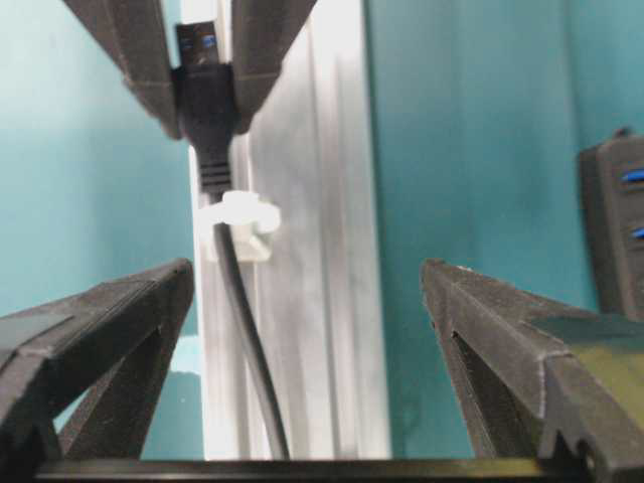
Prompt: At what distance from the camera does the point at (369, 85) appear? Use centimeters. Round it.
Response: around 25 cm

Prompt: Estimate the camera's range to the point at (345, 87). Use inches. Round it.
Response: around 9 in

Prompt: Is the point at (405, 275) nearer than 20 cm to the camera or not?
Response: nope

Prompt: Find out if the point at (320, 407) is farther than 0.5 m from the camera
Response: nope

